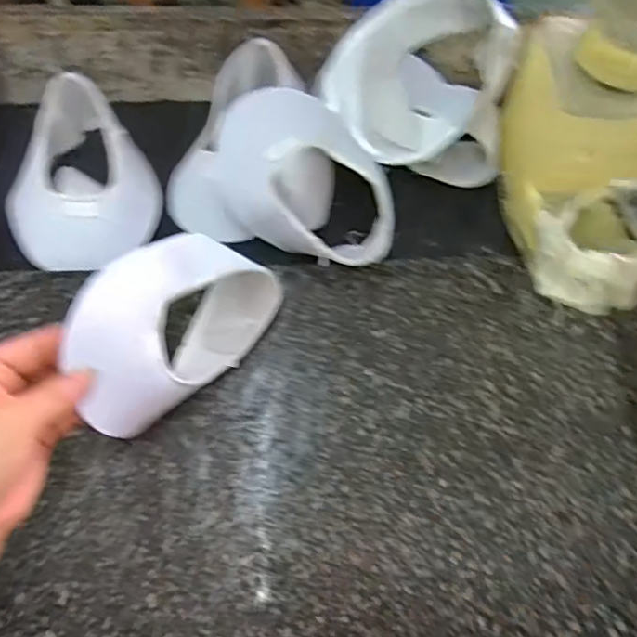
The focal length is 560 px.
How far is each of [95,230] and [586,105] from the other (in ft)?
1.294

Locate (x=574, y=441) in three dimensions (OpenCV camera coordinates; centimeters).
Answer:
(19.4, 9.4, 43.2)

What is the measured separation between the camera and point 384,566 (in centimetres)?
38.8

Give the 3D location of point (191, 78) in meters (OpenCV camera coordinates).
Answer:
(-0.120, -0.226, 0.539)

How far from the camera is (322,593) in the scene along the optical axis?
378 mm

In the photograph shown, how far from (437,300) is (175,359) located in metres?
0.220

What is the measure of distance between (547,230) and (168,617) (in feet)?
1.331

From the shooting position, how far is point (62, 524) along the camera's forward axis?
0.384 metres

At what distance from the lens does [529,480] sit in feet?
1.373

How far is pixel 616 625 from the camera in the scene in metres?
0.382

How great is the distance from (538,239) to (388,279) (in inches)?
4.91

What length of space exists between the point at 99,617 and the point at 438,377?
29.8 cm

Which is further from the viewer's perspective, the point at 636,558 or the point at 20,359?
the point at 636,558

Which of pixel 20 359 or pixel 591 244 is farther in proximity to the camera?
pixel 591 244

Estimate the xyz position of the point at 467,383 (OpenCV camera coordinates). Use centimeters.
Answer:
(11.7, 5.2, 44.6)

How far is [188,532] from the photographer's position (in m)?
0.388

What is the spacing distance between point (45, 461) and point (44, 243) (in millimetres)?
216

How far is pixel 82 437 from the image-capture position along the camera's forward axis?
0.410m

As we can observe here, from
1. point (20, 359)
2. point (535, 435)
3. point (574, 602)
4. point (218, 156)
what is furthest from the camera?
point (218, 156)

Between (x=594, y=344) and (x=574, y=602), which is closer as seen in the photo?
(x=574, y=602)

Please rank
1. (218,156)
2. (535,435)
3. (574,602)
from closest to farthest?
1. (574,602)
2. (535,435)
3. (218,156)

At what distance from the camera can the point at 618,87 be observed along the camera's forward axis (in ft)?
1.400

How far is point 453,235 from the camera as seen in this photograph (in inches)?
21.03
